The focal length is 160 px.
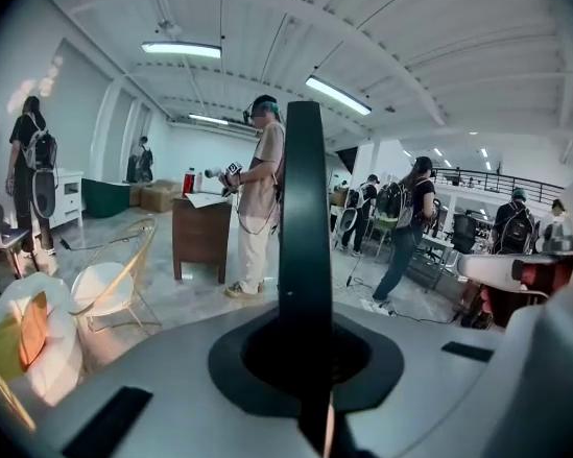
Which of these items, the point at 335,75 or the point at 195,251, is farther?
the point at 335,75

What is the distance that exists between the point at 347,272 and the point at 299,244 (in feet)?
7.20

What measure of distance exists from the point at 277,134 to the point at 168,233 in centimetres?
213.6

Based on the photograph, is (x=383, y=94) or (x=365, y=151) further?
(x=365, y=151)

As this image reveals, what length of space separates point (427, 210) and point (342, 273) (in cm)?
128.3

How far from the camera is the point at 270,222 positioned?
113.4 cm

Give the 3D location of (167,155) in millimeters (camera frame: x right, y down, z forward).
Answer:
(-3763, -2215, 3998)

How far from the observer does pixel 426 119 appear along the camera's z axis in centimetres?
172.7

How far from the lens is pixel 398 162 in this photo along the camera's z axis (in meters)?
3.48

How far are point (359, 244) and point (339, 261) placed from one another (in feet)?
2.83

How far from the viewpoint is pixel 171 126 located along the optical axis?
373.2cm

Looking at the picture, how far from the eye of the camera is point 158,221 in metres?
2.35

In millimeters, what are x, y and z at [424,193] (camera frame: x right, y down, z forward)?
(1178, -291, 1044)

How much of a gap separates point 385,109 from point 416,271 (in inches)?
102.26

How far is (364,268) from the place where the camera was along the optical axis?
2233 mm

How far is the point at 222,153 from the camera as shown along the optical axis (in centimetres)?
445.9

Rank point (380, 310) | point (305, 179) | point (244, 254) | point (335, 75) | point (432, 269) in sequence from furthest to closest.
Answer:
point (432, 269) > point (335, 75) > point (380, 310) > point (244, 254) > point (305, 179)

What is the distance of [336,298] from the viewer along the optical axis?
1.44 meters

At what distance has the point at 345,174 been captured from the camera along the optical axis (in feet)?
17.62

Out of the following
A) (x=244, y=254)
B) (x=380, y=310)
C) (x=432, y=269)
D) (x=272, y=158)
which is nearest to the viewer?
(x=272, y=158)

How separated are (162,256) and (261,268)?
1.19 m

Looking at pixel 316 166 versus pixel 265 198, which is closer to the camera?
pixel 316 166

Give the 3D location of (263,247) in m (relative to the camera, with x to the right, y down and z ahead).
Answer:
(-0.170, 0.140, 1.159)
